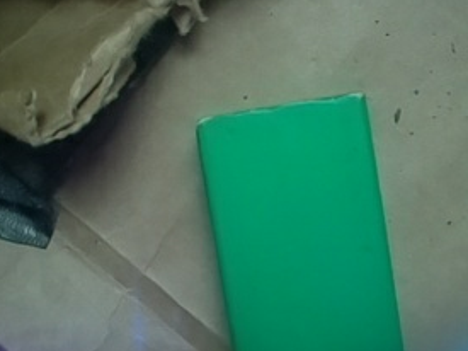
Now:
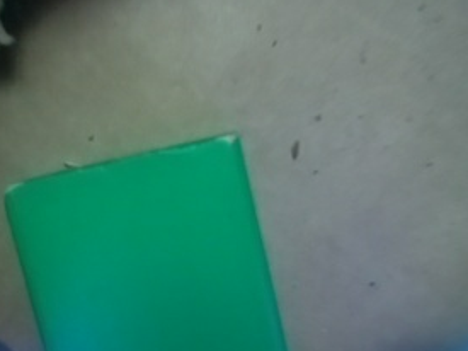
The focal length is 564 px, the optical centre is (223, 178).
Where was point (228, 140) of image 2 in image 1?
[358, 96]
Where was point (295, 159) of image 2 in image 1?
[396, 122]
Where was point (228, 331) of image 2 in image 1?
[349, 238]
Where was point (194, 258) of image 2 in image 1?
[328, 182]
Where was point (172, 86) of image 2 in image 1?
[308, 62]
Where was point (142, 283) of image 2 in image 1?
[289, 199]
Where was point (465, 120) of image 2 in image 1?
out of view
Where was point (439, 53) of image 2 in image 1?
out of view
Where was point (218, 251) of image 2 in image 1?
[346, 178]
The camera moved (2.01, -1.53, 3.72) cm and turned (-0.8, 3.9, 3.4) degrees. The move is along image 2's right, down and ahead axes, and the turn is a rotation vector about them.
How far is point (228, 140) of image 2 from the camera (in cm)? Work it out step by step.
In image 1: (358, 96)
Lens distortion: small
Corrected for the turn = (358, 96) rotated by (0.8, -3.9, -3.4) degrees = (313, 82)
Parallax in x = 313 - 228 = 85 px
Pixels from centre = 313 - 223 = 90 px
Depth = (focal length · move right - pixels from centre · move ahead) / parallax = (564 · 2.01 - 90 · 3.72) / 85 = (1133.64 - 334.8) / 85 = 798.84 / 85 = 9.4 cm
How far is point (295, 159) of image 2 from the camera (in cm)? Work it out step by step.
In image 1: (396, 122)
Lens distortion: small
Corrected for the turn = (396, 122) rotated by (0.8, -3.9, -3.4) degrees = (351, 106)
Parallax in x = 351 - 295 = 56 px
Pixels from centre = 351 - 223 = 128 px
Depth = (focal length · move right - pixels from centre · move ahead) / parallax = (564 · 2.01 - 128 · 3.72) / 56 = (1133.64 - 476.16) / 56 = 657.48 / 56 = 11.7 cm
